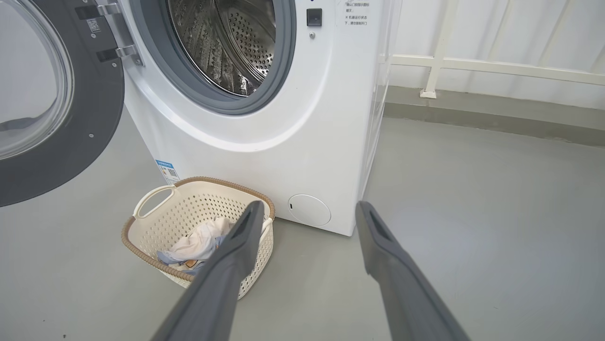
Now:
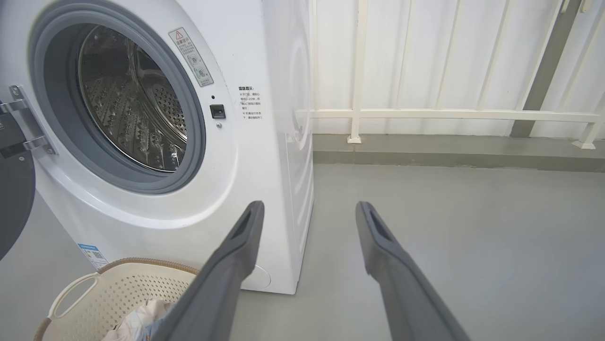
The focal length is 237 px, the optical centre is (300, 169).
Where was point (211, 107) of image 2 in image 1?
[308, 11]
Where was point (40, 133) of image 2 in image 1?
[130, 42]
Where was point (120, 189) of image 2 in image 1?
[199, 108]
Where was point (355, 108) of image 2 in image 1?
[437, 56]
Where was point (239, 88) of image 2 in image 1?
out of view
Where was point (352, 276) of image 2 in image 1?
[413, 230]
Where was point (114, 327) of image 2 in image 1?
[186, 235]
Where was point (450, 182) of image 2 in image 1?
[538, 154]
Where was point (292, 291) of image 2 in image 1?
[349, 233]
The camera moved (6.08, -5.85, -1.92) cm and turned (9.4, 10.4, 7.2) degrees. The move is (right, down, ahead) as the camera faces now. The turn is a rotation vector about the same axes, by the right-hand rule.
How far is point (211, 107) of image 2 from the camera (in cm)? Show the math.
Match in image 1: (308, 11)
Lens distortion: small
With the camera's turn undone = (308, 11) rotated by (-9.4, -10.4, -7.2) degrees = (250, 63)
Shift in y = 63 - 107 = -44 px
Pixels from centre = 63 - 169 = -106 px
Depth = (focal length * move down - pixels from centre * move ahead) / shift = (237 * (-5.85) - (-106) * (-1.92)) / (-44) = (-1386.45 - 203.52) / (-44) = -1589.97 / (-44) = 36.1 cm
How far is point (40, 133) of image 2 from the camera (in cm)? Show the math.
Match in image 1: (130, 42)
Lens distortion: too large to triangulate
Estimated depth ~ 43.0 cm
